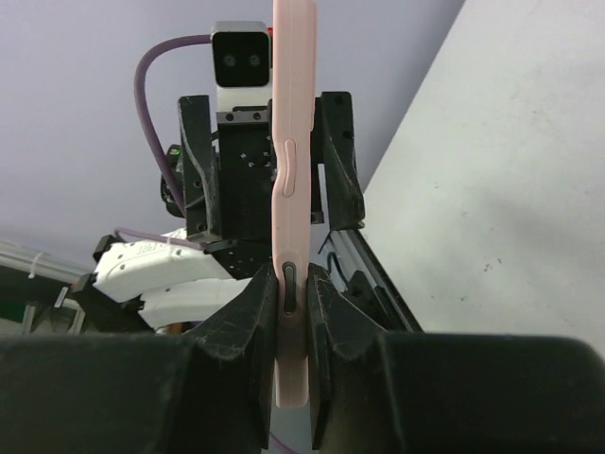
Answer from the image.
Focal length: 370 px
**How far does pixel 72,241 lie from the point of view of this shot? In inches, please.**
28.9 in

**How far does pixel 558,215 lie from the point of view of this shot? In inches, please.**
12.9 in

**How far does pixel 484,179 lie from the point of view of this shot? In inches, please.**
16.9 in

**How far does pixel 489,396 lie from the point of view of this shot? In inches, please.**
1.2 in

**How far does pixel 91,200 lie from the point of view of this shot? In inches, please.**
27.7 in

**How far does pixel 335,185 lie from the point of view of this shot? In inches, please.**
9.0 in

